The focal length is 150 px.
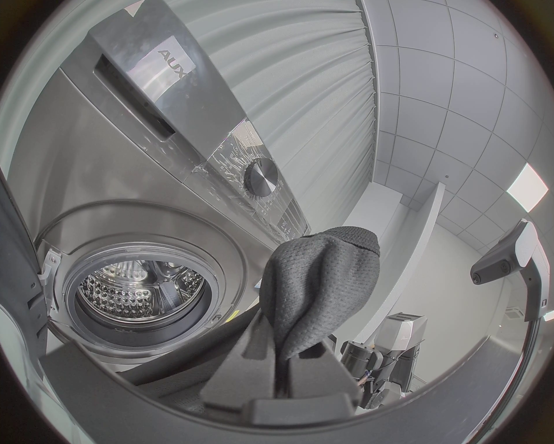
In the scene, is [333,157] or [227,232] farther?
[333,157]

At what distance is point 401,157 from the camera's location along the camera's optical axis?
182.0 cm

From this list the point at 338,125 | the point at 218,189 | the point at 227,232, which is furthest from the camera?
the point at 338,125

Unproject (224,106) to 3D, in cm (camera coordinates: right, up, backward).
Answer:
(-6.2, 13.6, -14.5)

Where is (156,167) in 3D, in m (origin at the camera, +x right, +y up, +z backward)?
(-0.129, 0.059, -0.130)

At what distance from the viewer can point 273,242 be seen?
1.108 ft

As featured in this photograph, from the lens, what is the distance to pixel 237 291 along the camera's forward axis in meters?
0.353

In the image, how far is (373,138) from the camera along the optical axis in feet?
6.228

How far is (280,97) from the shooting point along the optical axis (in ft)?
2.214

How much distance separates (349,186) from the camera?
76.73 inches

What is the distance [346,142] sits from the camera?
1358 mm

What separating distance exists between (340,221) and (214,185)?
238.7 centimetres

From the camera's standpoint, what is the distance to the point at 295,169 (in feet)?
3.366

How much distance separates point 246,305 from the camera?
1.334 feet

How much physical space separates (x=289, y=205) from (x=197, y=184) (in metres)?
0.198

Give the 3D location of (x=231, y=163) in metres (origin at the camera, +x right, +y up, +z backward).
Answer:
(-0.059, 0.076, -0.185)

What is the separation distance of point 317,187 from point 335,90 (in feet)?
2.791

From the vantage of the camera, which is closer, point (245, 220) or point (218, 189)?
point (218, 189)

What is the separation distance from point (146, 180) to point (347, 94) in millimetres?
1595

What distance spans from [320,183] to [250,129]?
4.166 ft

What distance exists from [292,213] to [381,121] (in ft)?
7.749

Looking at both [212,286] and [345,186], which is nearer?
[212,286]

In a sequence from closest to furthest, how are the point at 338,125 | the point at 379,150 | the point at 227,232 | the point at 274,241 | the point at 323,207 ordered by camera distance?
the point at 227,232 → the point at 274,241 → the point at 338,125 → the point at 323,207 → the point at 379,150
